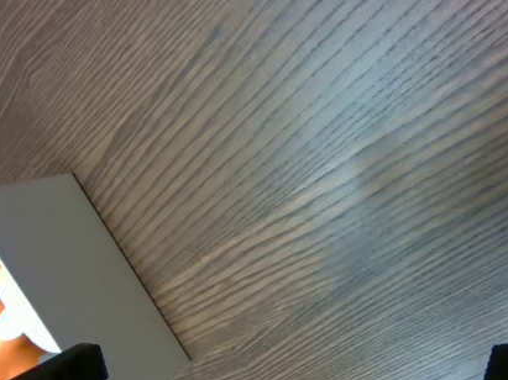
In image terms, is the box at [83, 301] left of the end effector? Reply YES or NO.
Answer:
YES.
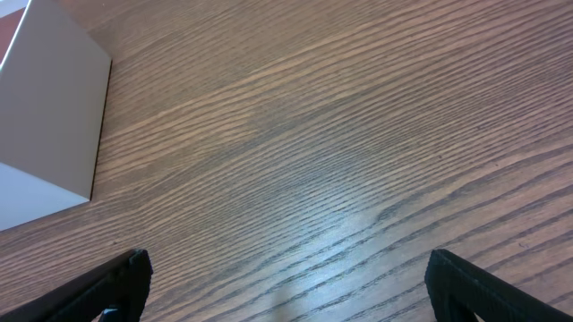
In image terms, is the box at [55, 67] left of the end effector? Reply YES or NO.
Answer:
YES.
